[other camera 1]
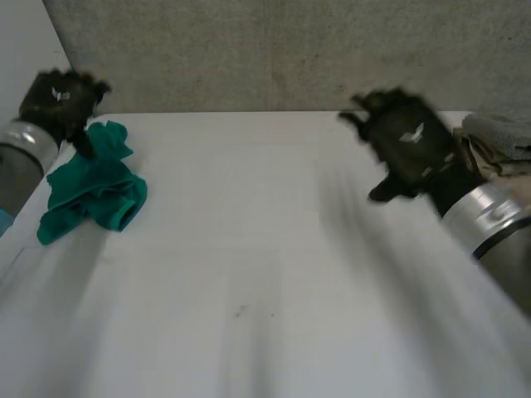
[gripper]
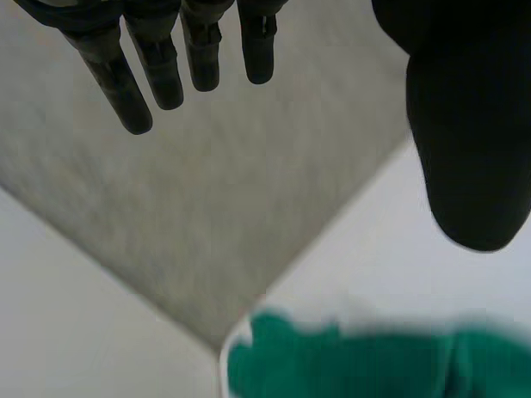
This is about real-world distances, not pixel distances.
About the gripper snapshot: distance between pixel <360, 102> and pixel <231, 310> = 0.440m
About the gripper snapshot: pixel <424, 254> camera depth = 0.377m
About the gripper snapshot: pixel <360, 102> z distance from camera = 0.605m
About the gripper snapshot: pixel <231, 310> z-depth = 0.608m
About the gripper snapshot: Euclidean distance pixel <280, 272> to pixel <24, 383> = 0.395m
